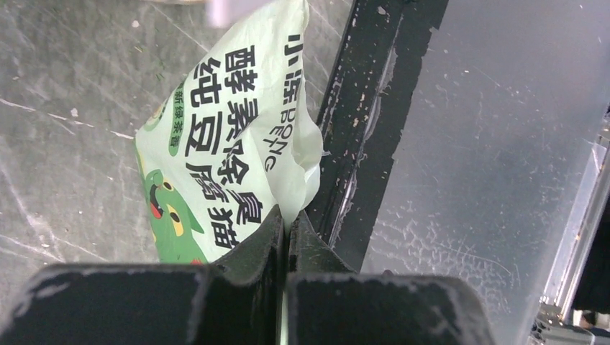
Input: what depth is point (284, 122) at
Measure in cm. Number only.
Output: 14.8
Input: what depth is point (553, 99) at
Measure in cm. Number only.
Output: 50.2
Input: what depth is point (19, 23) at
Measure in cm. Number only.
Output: 29.7
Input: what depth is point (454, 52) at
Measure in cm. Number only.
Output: 43.5
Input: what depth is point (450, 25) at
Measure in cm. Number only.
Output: 42.8
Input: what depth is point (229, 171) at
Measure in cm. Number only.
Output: 16.6
